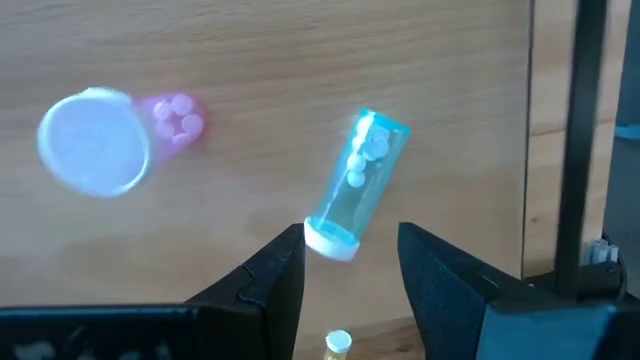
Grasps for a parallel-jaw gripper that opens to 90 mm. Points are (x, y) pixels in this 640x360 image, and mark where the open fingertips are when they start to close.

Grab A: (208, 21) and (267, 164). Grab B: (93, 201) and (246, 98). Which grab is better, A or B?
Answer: B

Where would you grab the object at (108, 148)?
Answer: [[112, 55], [181, 193]]

